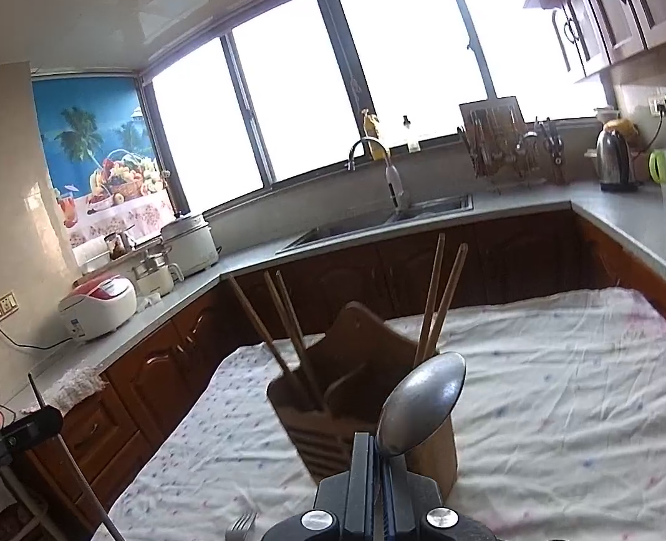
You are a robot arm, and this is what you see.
Where in the image do you see the fork, and how far from the camera (in centimetres)? Answer: <239, 531>, 32.4 cm
How far from the camera would you say the wooden utensil holder is? Answer in centimetres. Answer: approximately 30.2 cm
Where in the image do you see the metal spoon, and how far from the camera (in centimetres)? Answer: <423, 403>, 10.0 cm
